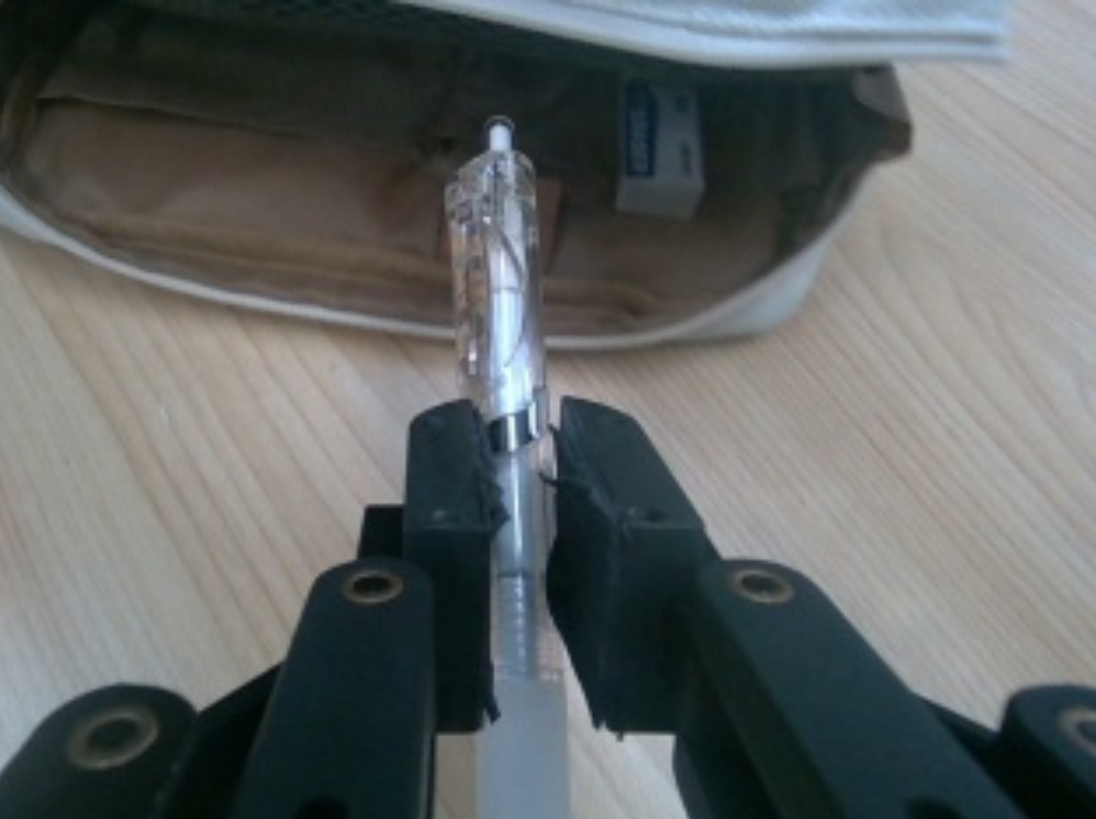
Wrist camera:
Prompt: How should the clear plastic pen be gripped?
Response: Gently but firmly around its barrel.

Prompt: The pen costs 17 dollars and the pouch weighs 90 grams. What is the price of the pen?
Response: 17 dollars

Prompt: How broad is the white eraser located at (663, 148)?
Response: 1.7 centimetres

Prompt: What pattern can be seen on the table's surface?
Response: The table has a pale wood-grain pattern of fine streaks.

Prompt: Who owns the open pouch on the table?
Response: Can't tell from the photo.

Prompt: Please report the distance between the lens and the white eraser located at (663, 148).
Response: 17.5 centimetres

